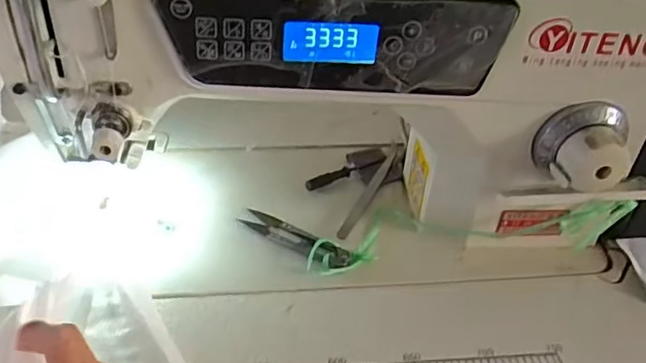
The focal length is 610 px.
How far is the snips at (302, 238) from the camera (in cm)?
47.8
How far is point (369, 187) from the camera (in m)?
0.523
